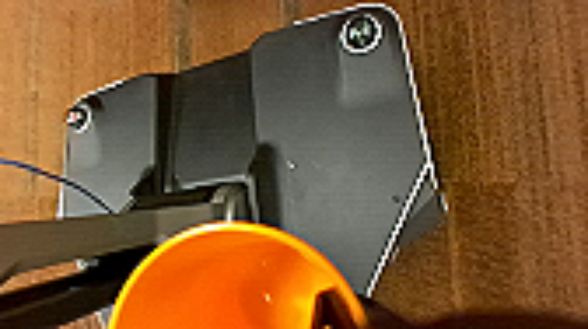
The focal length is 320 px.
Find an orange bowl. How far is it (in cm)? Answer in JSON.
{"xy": [232, 274], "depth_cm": 16.3}
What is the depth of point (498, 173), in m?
0.62
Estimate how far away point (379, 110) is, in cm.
41.1
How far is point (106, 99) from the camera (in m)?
0.60
